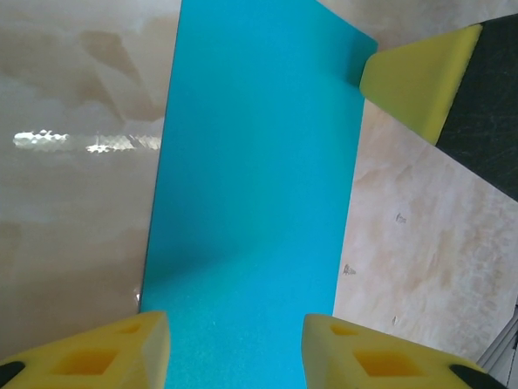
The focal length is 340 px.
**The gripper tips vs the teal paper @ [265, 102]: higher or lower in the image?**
lower

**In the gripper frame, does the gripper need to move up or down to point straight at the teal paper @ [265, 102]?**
up

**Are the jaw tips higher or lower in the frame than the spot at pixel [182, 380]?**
higher

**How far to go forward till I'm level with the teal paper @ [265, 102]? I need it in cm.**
4.7 cm

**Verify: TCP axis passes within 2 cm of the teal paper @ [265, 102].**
nope

